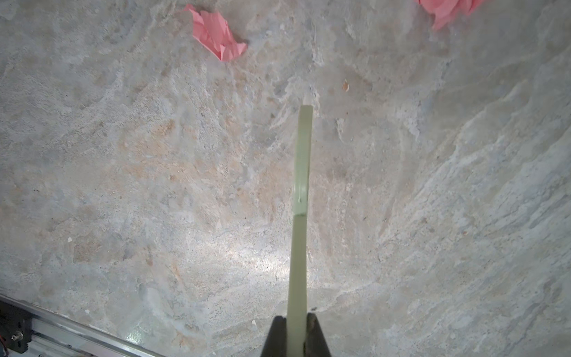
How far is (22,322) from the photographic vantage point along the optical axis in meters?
0.372

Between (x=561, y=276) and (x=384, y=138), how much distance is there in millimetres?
232

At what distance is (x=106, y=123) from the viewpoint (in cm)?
32.4

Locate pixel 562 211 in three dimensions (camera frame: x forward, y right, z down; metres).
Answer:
(0.232, 0.285, 0.031)

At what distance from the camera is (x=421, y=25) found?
0.807 feet

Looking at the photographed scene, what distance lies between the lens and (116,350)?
352 millimetres

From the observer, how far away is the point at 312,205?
28.0 cm

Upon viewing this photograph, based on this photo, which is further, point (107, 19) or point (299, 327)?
point (107, 19)

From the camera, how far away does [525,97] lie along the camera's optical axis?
9.15 inches

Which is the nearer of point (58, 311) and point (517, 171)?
point (517, 171)

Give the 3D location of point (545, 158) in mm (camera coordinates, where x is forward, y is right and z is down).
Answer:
(232, 262, -19)

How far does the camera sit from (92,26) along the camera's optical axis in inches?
12.44

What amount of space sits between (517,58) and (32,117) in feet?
1.970

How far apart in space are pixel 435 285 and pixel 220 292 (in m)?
0.273

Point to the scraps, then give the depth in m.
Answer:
(216, 35), 0.262 m

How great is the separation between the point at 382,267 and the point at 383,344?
95 mm

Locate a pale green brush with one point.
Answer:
(301, 189)

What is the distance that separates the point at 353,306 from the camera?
0.279 meters

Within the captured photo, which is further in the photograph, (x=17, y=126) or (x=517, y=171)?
(x=17, y=126)
